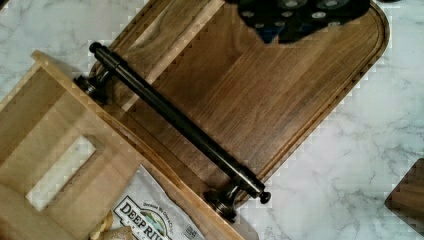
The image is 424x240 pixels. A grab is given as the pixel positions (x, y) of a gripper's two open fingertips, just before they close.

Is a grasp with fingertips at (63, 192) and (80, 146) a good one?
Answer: No

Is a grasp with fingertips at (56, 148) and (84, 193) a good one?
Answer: Yes

